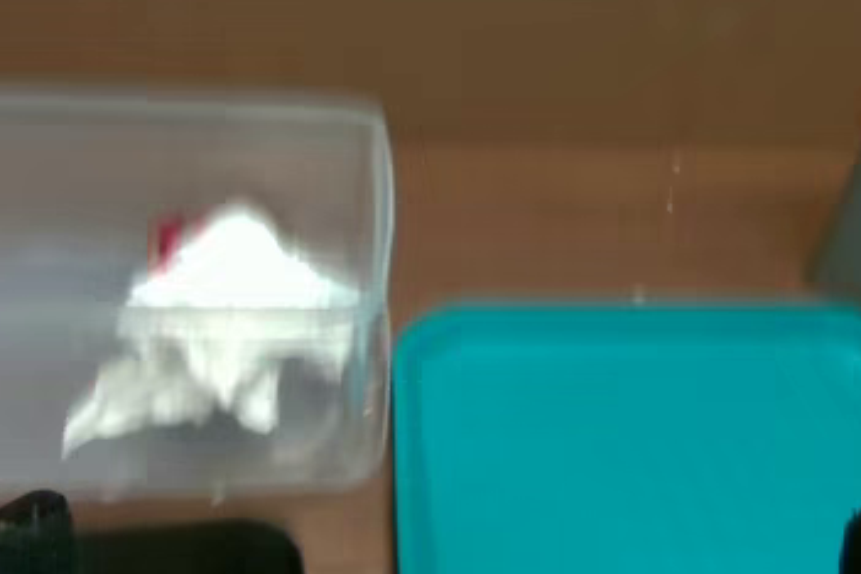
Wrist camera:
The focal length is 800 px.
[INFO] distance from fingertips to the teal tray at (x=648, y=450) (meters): 0.316
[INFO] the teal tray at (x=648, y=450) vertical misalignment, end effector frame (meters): down 0.186
